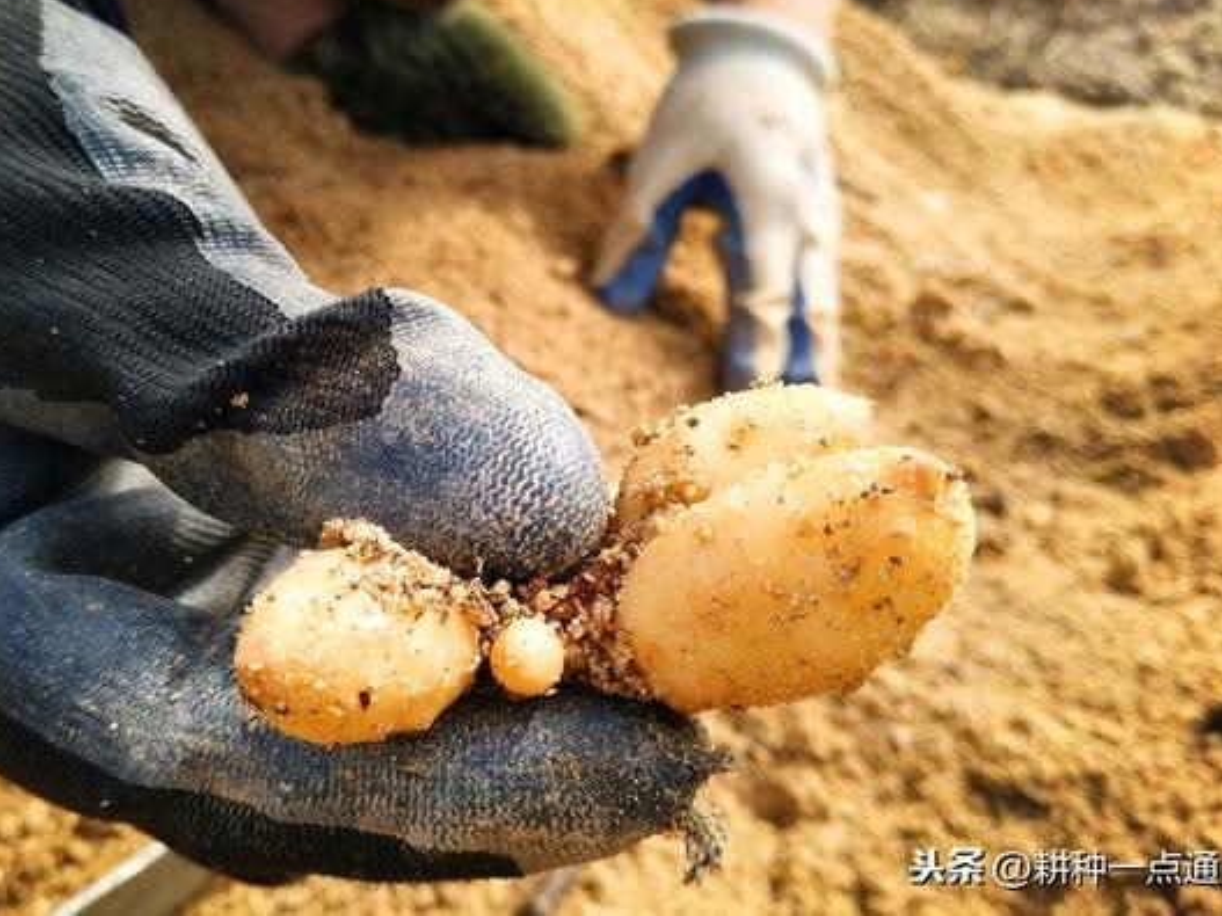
To fit around the white glove at (747,182), the fingers should spread 107 millimeters.
The true length of the glove cuff at (752,35), not its pixel size, is 87 millimeters.
The distance from the white glove at (747,182) to the glove cuff at (752,35) is 94 millimeters.
